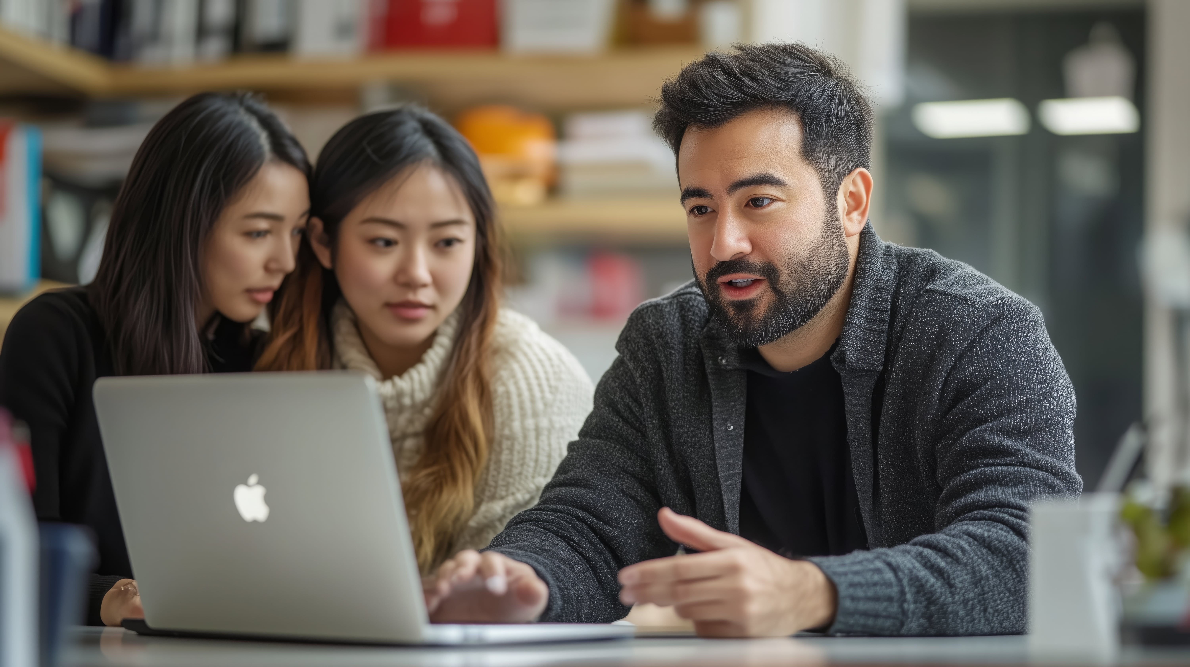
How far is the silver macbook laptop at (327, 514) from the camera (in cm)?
221.8
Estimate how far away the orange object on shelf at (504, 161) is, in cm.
381.6
